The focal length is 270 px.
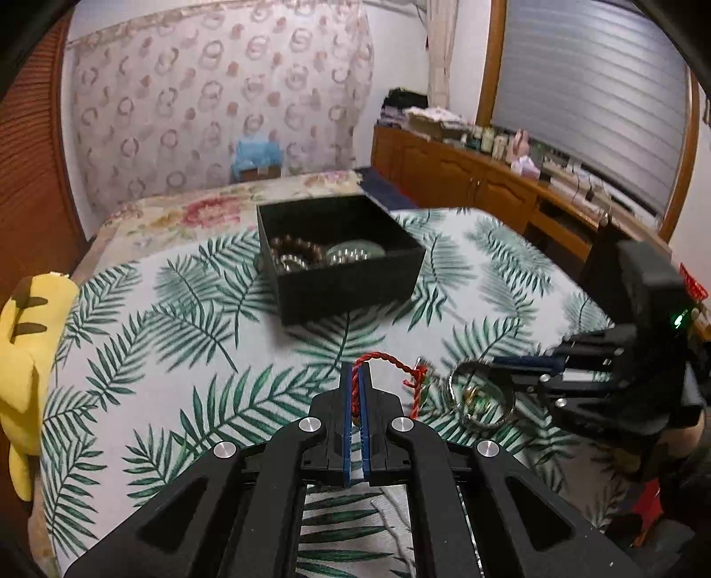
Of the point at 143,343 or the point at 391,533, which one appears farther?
the point at 143,343

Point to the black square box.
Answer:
[341,262]

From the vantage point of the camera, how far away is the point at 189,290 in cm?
24.2

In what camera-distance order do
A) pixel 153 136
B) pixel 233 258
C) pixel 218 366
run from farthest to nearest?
pixel 153 136, pixel 233 258, pixel 218 366

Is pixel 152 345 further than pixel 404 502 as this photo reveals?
Yes

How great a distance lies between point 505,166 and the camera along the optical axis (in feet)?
4.059

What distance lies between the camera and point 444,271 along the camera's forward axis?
0.306 metres

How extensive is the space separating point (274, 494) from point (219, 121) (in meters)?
2.129

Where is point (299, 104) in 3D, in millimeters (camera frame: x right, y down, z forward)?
(-415, -1469, 1604)

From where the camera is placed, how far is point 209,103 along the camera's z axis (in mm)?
1306

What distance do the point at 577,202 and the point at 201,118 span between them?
7.772ft

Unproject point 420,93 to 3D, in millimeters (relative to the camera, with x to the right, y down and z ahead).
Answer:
(534, -1722, 1720)

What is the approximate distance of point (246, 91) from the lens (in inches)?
54.31

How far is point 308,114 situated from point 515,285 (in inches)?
80.30

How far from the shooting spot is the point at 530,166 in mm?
1106

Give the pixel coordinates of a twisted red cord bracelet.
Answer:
(385, 358)

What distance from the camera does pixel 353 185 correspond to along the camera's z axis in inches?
50.53

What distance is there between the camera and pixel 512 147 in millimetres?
1240

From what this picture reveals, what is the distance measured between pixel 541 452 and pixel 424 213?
14.40 inches
